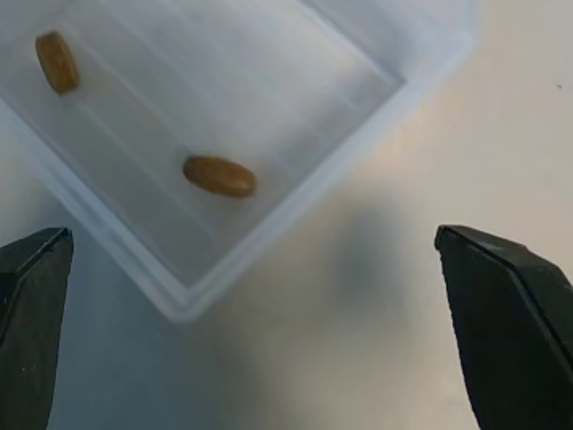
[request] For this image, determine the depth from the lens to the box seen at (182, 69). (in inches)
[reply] Around 7.5in
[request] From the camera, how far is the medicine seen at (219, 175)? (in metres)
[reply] Around 0.170m
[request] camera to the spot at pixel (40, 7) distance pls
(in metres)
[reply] Around 0.184m
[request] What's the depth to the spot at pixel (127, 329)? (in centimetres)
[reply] Around 16.3cm
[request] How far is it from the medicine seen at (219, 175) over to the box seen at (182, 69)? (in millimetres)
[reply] Around 41mm
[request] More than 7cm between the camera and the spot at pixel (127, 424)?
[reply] Yes
